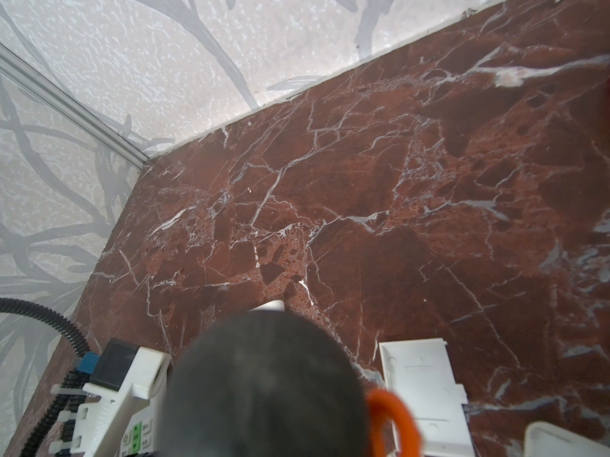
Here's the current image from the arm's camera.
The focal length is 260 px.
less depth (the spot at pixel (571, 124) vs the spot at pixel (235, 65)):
spot at pixel (571, 124)
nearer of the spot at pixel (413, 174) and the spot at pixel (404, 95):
spot at pixel (413, 174)
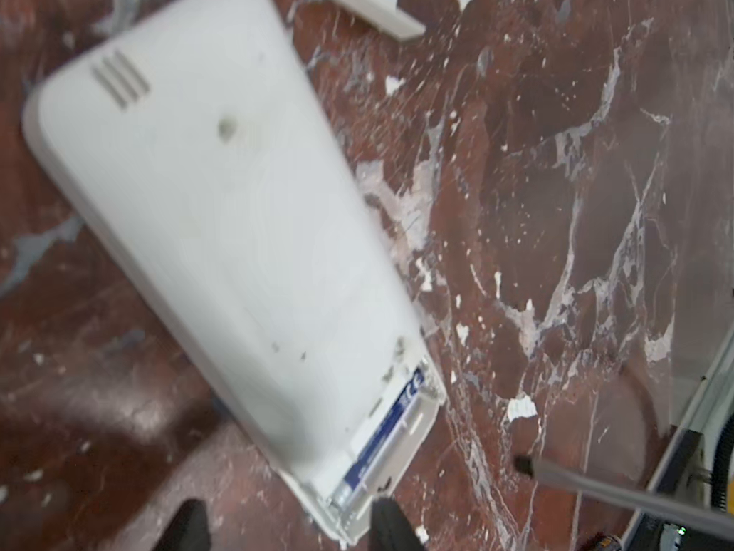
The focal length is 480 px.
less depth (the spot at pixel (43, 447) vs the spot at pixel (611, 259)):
spot at pixel (43, 447)
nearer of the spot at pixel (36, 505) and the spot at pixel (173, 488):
spot at pixel (36, 505)
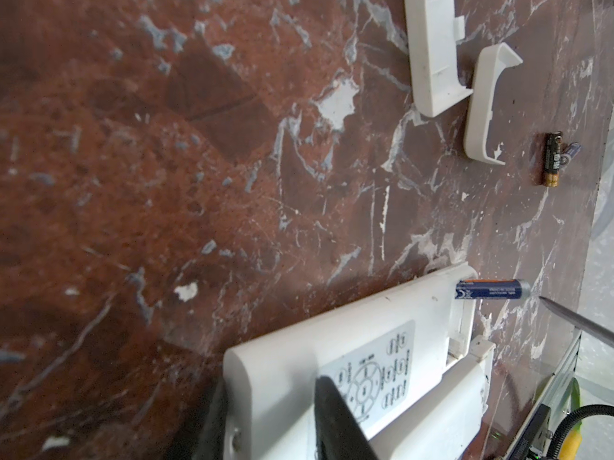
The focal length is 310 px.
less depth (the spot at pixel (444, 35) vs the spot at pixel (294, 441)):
spot at pixel (294, 441)
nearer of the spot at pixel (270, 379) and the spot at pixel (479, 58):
spot at pixel (270, 379)
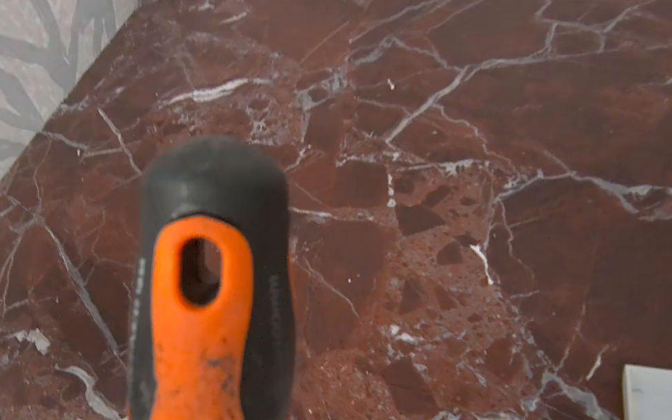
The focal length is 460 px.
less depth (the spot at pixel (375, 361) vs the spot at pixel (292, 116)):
spot at pixel (375, 361)
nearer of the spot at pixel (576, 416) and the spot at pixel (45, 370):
spot at pixel (576, 416)
